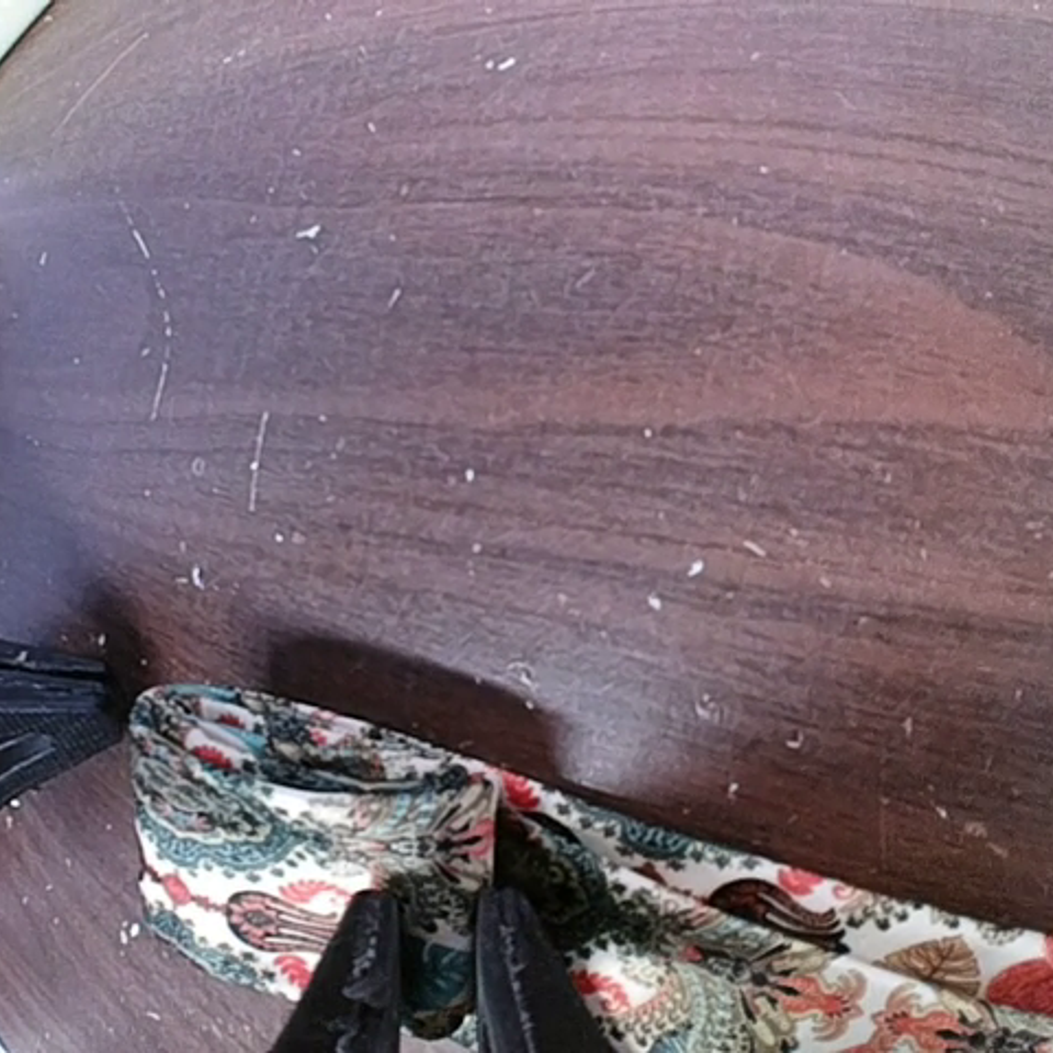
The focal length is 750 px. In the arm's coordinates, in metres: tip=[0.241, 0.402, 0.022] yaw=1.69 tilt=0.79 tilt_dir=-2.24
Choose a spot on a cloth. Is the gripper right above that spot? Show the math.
Cloth: at (279, 806)
Going straight down, the gripper lands at: (437, 922)
Offset right in the picture ≈ -0.016 m
Offset up in the picture ≈ 0.018 m
Picture right, in the arm's axes = (cos(yaw), sin(yaw)) = (cos(1.69), sin(1.69)) = (-0.119, 0.993)
Picture up, in the arm's axes = (-sin(yaw), cos(yaw)) = (-0.993, -0.119)
Move = offset right · picture right + offset up · picture up = -0.016 · (-0.119, 0.993) + 0.018 · (-0.993, -0.119) = (-0.016, -0.018) m
Target = tip + move = (0.241, 0.402) + (-0.016, -0.018) = (0.225, 0.384) m
Length of the move = √((-0.016)² + (-0.018)²) = 0.024 m
Lined up (within 0.02 m)? 0.024 ≥ 0.02, so no
